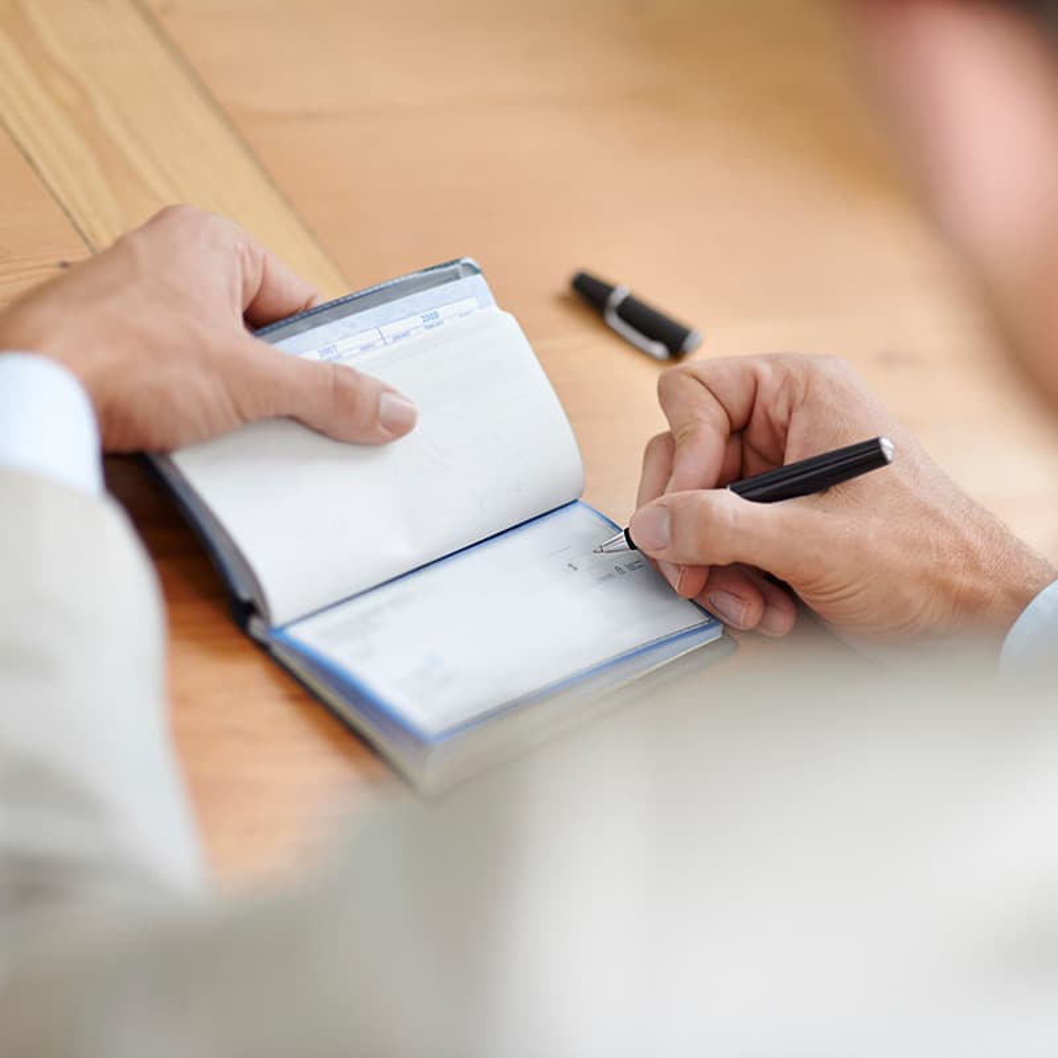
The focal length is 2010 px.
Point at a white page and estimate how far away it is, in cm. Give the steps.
Position in the image: (497, 623)
Edges: (287, 639), (664, 583)
Span in pixels = sqrt((664 - 287)^2 + (639 - 583)^2) = 381 px
Actual span: about 14.5 cm
Distance = focal length * actual span / span in pixels = 2010 * 14.5 / 381 = 76.5 cm
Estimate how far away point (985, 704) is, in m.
0.629
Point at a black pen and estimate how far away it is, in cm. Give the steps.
Position in the image: (794, 480)
Edges: (595, 549), (894, 448)
Span in pixels = sqrt((894 - 595)^2 + (549 - 448)^2) = 316 px
Actual span: about 12.7 cm
Distance = focal length * actual span / span in pixels = 2010 * 12.7 / 316 = 80.8 cm
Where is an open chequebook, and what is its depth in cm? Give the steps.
Position in the image: (433, 537)
Edges: (282, 323), (560, 724)
Span in pixels = sqrt((560 - 282)^2 + (724 - 323)^2) = 488 px
Actual span: about 18.7 cm
Distance = focal length * actual span / span in pixels = 2010 * 18.7 / 488 = 77.0 cm
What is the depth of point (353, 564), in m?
0.757
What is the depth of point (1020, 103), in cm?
94.2
